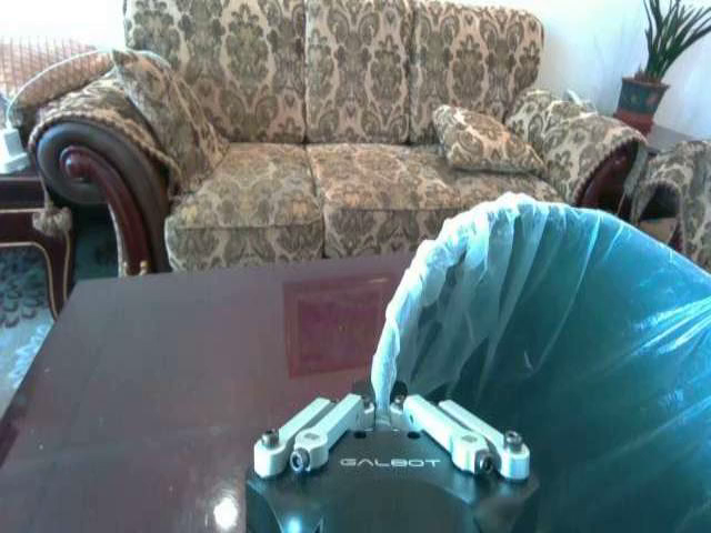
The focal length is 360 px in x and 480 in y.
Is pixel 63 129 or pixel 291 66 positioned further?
pixel 291 66

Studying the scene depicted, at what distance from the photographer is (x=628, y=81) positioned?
2296 mm

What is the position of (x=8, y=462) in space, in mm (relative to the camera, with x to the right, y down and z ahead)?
(-475, 197, 484)

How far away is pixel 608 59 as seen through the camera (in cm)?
236.6

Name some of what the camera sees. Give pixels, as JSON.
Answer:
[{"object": "trash bin", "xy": [577, 334]}]

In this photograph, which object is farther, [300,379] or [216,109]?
[216,109]

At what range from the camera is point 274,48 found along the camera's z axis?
1607 mm

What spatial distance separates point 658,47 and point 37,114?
3.151 meters

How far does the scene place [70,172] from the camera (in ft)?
3.586

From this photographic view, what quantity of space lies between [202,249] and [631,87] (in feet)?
8.639

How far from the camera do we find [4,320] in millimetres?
1377

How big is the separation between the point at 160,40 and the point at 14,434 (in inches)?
52.82

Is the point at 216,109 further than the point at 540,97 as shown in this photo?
No

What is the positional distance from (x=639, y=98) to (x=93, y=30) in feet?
10.028

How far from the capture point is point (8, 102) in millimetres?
1228

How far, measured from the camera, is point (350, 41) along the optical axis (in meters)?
1.676

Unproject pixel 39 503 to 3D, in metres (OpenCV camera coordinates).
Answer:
(-0.402, 0.221, 0.449)

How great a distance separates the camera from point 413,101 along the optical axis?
5.979 ft
